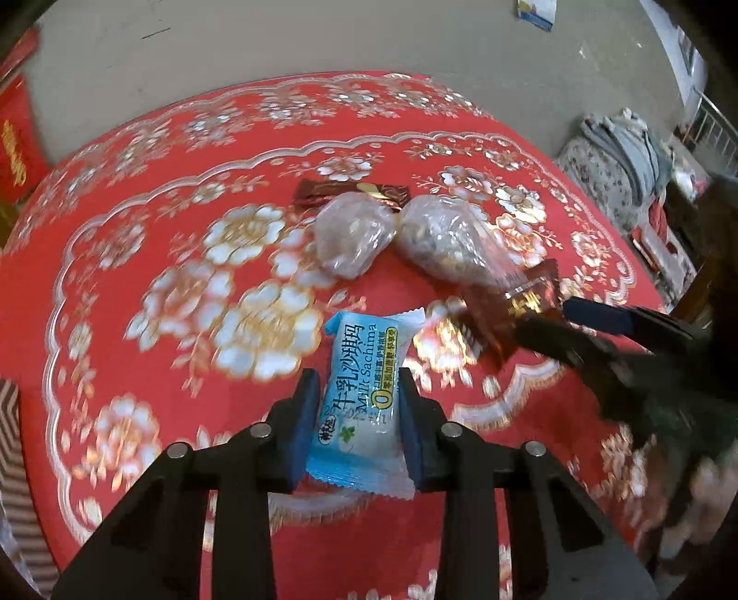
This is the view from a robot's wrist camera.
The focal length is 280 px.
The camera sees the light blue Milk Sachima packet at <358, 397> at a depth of 10.4 cm.
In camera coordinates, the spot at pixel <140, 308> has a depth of 14.4 cm.
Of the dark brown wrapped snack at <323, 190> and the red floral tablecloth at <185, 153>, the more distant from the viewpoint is the red floral tablecloth.
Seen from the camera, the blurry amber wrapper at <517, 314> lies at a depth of 13.1 cm.
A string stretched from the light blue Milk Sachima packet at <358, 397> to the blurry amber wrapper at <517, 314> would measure 9.2 cm.
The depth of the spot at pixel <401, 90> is 38.3 cm.
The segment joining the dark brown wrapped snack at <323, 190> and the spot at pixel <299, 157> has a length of 6.9 cm.
